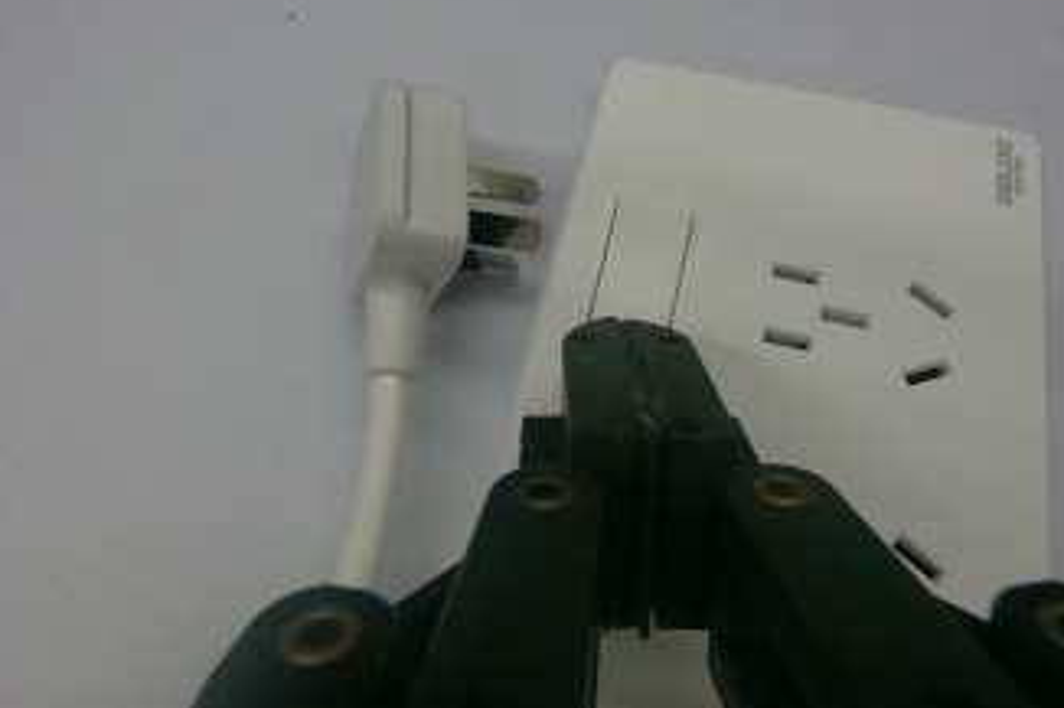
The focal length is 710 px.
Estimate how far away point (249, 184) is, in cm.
16.5
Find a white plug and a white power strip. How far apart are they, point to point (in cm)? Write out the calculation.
White plug: pixel (416, 226), depth ~ 12.1 cm
White power strip: pixel (804, 226), depth ~ 13.0 cm
Offset in the image plane ~ 6.9 cm
Depth offset = 13.0 - 12.1 = 0.9 cm
Straight-line distance = sqrt(offset in the image plane**2 + depth offset**2) = sqrt(6.9**2 + 0.9**2) = 7.0 cm
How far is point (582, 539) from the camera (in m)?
0.064
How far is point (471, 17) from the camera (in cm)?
18.5
